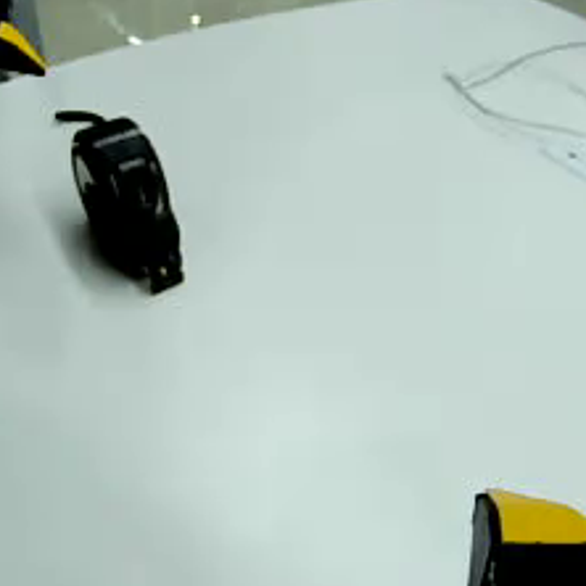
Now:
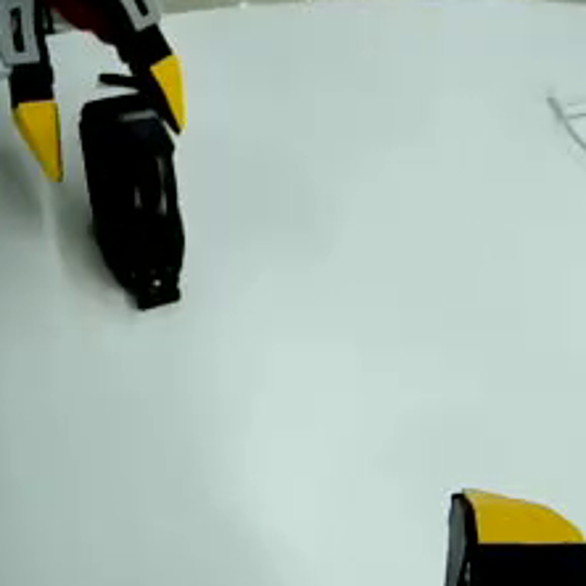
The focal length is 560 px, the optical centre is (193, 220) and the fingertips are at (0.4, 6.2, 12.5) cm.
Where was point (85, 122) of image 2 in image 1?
[77, 152]
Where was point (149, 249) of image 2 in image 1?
[152, 243]
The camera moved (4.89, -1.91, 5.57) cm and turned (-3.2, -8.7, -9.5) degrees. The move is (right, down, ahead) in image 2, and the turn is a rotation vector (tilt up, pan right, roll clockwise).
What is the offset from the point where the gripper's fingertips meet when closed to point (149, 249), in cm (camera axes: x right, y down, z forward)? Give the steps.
Same point in image 1: (152, 243)
Lens distortion: small
Corrected for the turn = (152, 243) rotated by (3.2, 8.7, 9.5) degrees = (236, 212)
Disparity in x = 236 - 149 = 87 px
Pixels from centre = 236 - 193 = 43 px
Depth = (focal length * move right - pixels from centre * move ahead) / disparity = (560 * 4.89 - 43 * 5.57) / 87 = (2738.4 - 239.51) / 87 = 2498.89 / 87 = 28.7 cm
Right of the camera = (x - centre x) * depth / focal length = (149 - 193) * 28.7 / 560 = -2.3 cm
Down from the camera = (y - centre y) * depth / focal length = (249 - 220) * 28.7 / 560 = 1.5 cm
From the fingertips = (right, down, depth) - fingertips = (-2.3, 1.5, 28.7) - (0.4, 6.2, 12.5) = (-2.7, -4.7, 16.2) cm
Between the fingers? no
